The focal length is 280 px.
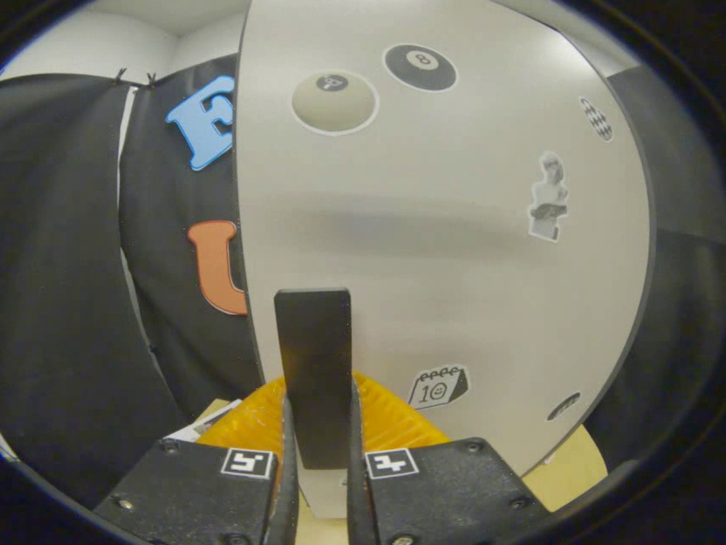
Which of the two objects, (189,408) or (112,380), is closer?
(112,380)

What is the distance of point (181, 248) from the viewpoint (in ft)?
2.228

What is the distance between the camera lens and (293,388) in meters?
0.119

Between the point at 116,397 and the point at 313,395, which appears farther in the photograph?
the point at 116,397

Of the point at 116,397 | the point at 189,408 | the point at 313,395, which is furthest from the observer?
the point at 189,408

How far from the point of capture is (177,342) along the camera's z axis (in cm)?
73.9

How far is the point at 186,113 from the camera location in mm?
601

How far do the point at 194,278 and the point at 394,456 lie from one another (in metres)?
0.809

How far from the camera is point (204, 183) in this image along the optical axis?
2.143 feet

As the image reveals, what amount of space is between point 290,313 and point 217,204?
703 mm

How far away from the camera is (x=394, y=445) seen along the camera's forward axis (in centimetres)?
8.1

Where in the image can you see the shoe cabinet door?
[439, 241]

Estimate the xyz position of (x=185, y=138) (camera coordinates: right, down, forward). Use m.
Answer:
(-0.532, -0.486, 0.619)

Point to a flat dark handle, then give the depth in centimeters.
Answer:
(314,368), 12.1 centimeters

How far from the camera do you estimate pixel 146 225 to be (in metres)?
0.655

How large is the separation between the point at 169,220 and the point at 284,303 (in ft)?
2.611

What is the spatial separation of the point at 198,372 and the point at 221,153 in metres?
0.828

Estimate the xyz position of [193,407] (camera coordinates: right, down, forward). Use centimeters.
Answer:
(-63.5, 62.2, 79.8)

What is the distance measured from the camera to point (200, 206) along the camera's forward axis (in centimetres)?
66.3
